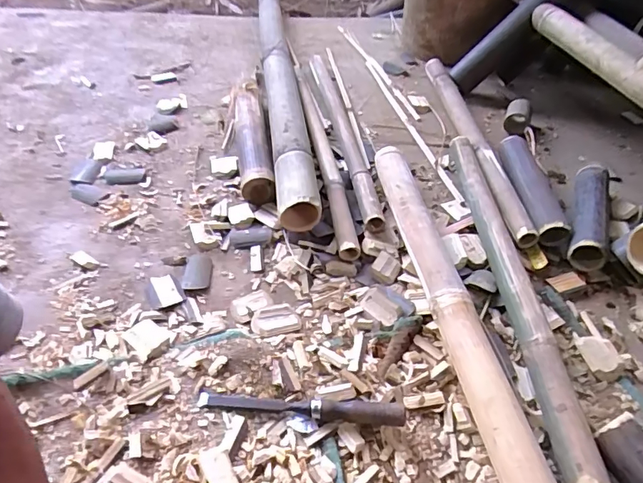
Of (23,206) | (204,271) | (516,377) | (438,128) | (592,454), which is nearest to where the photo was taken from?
(592,454)

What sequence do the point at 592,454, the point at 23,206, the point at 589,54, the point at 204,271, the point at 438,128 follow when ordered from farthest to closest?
the point at 438,128, the point at 589,54, the point at 23,206, the point at 204,271, the point at 592,454

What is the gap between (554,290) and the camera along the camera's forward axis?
2.381ft

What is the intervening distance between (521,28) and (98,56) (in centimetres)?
101.1

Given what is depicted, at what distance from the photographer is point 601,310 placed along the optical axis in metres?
0.710

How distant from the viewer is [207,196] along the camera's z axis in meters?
0.840

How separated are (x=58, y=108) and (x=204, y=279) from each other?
594 millimetres

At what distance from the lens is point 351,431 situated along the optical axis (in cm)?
55.9

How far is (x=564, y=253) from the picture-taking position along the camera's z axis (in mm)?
768

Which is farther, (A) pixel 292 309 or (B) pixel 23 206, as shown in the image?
(B) pixel 23 206

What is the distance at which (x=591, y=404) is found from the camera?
60.4 centimetres

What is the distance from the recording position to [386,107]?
106.5cm

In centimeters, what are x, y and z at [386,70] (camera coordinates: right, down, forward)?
(16.8, -44.6, 122.6)

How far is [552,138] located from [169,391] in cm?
92.2

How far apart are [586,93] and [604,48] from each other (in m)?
0.350

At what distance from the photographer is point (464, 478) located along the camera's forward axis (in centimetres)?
53.4

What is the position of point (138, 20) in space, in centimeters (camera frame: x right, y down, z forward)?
(-53.3, -64.3, 136.2)

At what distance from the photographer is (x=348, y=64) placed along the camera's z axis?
1244 millimetres

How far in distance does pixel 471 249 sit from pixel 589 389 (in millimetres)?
255

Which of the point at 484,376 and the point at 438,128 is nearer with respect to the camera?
the point at 484,376

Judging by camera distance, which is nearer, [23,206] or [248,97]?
[23,206]

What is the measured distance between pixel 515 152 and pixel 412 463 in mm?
611

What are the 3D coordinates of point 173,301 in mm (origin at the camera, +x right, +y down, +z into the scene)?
(-212, 85, 678)
